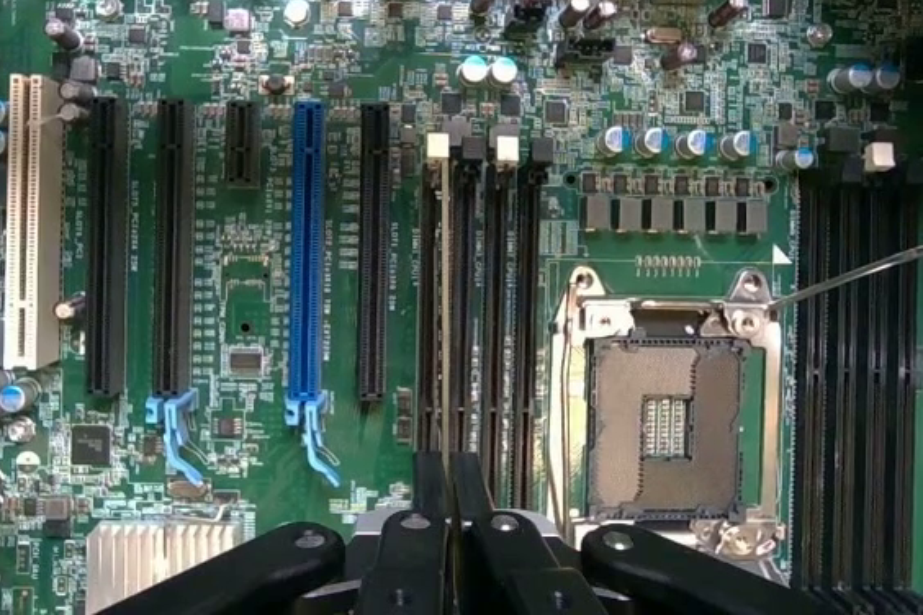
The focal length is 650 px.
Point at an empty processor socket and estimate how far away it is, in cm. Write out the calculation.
Location: (673, 427)
Endpoints: (666, 518), (668, 339)
Apparent span = sqrt((668 - 666)^2 + (518 - 339)^2) = 179 px
Physical span ≈ 5.8 cm
Distance from the camera = focal length * physical span / apparent span = 650 * 5.8 / 179 = 21.1 cm
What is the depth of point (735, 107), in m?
0.21
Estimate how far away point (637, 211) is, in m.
0.21
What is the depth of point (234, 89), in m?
0.20
